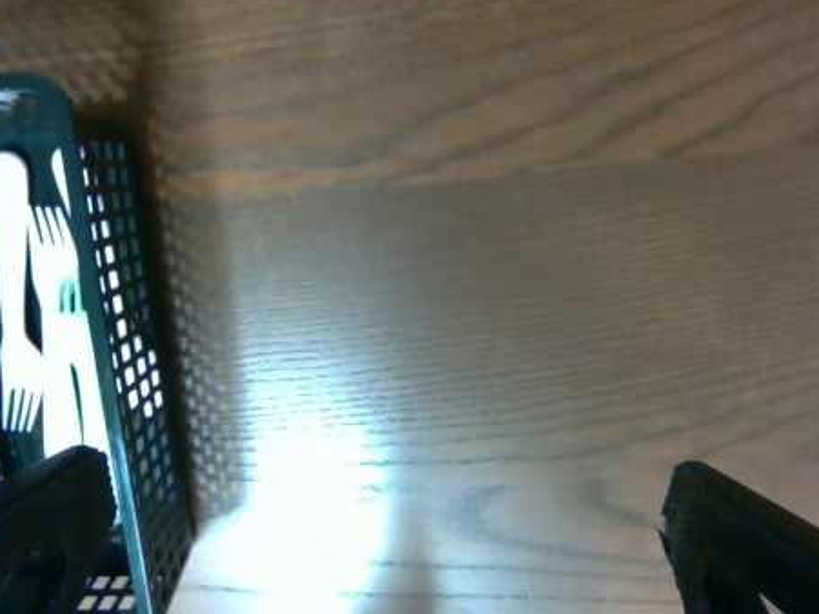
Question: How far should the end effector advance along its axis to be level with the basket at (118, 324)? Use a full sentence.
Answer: In the pointing direction, the distance still to close between the jaws and the basket at (118, 324) is 17.4 cm.

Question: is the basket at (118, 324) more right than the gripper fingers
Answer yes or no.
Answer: no

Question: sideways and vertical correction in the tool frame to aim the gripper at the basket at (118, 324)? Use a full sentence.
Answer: Aligning the claw with the basket at (118, 324) in the tool frame takes 12.7 cm left and 6.3 cm down.

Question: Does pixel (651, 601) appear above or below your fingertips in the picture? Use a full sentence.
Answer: In the picture, pixel (651, 601) is below the fingertips.

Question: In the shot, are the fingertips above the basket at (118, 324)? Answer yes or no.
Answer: No.

